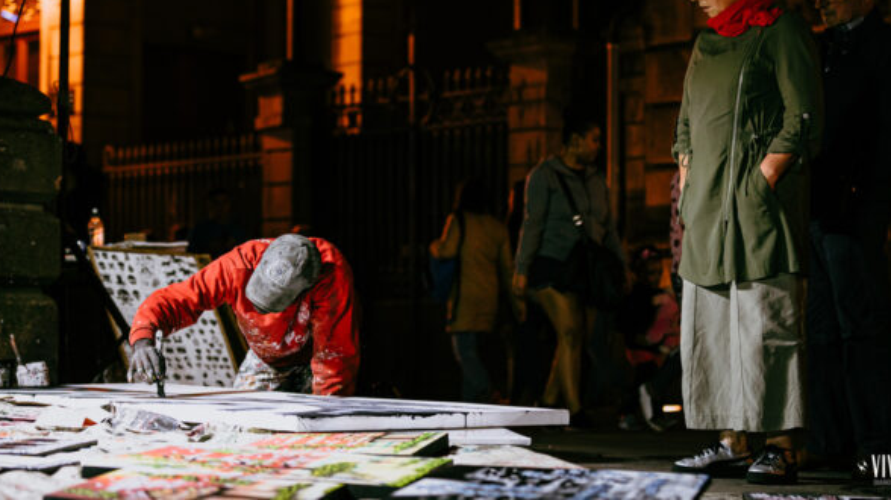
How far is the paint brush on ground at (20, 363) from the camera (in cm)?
730.5
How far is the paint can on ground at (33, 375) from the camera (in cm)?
708.2
